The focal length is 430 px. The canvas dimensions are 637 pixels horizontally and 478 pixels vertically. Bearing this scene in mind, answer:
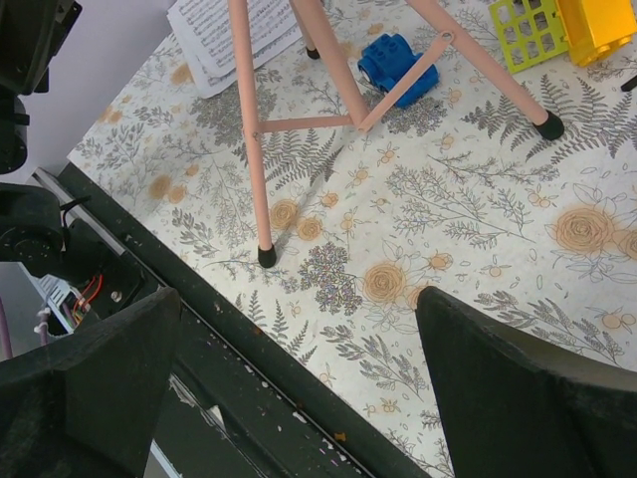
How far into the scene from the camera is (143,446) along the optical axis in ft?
0.372

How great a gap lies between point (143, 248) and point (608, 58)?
56.2 cm

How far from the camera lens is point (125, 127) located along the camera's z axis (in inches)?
27.30

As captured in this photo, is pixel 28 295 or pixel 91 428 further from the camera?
pixel 28 295

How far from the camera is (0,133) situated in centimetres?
36.0

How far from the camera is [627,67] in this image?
1.343ft

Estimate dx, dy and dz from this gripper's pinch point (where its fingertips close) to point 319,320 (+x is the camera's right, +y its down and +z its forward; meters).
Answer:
(0.008, 0.059, 0.271)

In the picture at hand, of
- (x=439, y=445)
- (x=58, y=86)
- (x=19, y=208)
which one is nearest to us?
(x=439, y=445)

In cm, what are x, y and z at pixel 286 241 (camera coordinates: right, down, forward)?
(-3.6, 0.3, 47.4)

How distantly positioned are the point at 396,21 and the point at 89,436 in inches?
22.98

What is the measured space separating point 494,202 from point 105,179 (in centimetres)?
55.8

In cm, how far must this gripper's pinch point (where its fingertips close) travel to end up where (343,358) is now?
26.3

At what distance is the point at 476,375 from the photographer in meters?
0.101

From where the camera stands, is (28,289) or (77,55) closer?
(28,289)

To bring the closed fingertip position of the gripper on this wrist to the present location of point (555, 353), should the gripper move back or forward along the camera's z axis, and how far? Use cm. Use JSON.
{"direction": "back", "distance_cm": 6.0}

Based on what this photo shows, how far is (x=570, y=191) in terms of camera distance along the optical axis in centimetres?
38.1

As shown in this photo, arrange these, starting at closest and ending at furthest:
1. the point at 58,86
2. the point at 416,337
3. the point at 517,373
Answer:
the point at 517,373 → the point at 416,337 → the point at 58,86

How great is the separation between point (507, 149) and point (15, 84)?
404mm

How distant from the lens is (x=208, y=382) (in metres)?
0.436

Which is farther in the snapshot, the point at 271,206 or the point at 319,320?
the point at 271,206

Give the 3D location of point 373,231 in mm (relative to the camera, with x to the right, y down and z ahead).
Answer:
(55, -7, 438)

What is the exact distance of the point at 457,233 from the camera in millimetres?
404

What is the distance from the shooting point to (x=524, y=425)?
7.9 cm

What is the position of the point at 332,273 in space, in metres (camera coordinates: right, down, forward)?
(0.014, 0.035, 0.436)

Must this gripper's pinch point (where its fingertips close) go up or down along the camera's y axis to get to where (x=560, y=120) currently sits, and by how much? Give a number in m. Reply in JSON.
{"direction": "up", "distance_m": 0.126}

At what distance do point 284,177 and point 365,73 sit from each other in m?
0.155

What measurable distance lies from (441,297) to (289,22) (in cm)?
61.4
